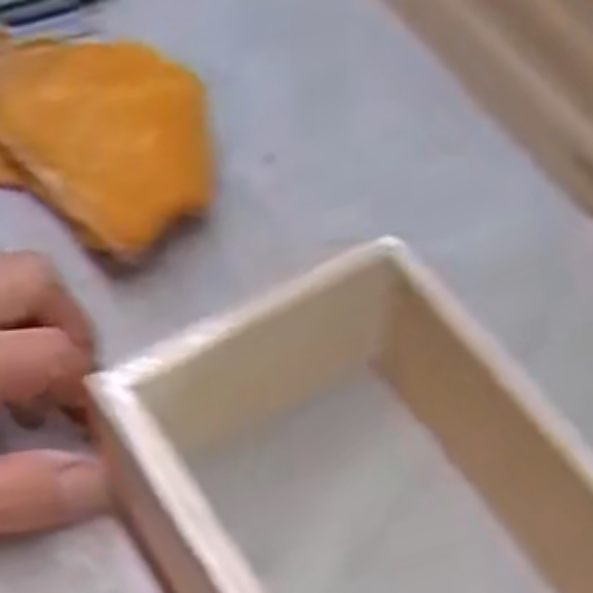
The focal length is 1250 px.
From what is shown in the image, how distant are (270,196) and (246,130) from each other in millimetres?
34

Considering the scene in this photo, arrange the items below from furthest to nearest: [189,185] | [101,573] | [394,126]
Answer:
[394,126], [189,185], [101,573]

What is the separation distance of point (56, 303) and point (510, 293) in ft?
0.503

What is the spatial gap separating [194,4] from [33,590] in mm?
277

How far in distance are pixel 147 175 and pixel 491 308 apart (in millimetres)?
124

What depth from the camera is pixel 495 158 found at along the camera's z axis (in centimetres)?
46.4

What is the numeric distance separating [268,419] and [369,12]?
0.647ft

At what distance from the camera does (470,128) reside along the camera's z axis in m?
0.472

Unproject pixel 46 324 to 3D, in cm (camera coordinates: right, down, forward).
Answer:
(-7.5, 0.8, 37.1)

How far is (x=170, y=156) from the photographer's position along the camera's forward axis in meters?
0.430

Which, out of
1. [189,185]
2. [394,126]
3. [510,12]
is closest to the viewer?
[189,185]

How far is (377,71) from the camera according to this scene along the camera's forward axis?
496 millimetres

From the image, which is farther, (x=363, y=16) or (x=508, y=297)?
(x=363, y=16)

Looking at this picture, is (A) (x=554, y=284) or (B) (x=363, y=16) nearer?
(A) (x=554, y=284)

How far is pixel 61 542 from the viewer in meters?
0.358

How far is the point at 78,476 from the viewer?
35.5cm

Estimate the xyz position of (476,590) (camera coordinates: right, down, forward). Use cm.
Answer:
(5.1, 8.4, 35.9)

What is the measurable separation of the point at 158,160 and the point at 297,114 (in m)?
0.086

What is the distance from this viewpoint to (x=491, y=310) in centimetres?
42.0

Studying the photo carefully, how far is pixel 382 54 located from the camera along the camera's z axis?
1.632ft

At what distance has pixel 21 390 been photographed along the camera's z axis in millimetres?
354

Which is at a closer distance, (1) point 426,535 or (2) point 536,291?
(1) point 426,535

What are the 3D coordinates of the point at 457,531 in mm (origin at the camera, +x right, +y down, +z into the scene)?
(47, 69, 370)
